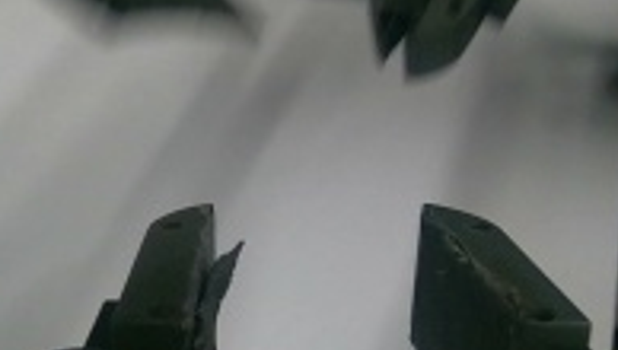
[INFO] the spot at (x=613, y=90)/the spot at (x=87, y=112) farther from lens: the spot at (x=613, y=90)
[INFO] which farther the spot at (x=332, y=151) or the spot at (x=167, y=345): the spot at (x=332, y=151)
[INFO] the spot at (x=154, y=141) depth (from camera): 254 mm
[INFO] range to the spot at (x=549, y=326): 73 mm
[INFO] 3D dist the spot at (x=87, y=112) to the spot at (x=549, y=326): 215 mm
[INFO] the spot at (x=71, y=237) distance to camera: 223 mm
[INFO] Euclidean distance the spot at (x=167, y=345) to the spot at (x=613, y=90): 317 mm
